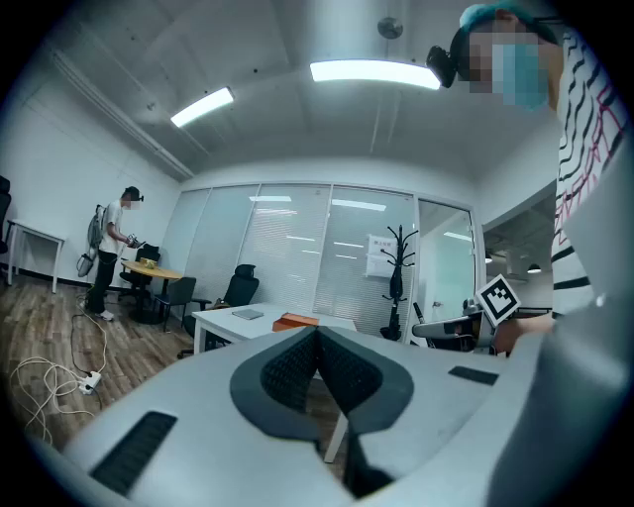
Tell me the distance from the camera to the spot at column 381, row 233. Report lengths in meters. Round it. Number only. 1.7
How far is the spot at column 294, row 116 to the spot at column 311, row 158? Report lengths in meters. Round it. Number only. 1.0
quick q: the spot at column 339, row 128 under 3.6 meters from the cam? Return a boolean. True
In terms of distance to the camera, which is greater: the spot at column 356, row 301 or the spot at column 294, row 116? spot at column 294, row 116
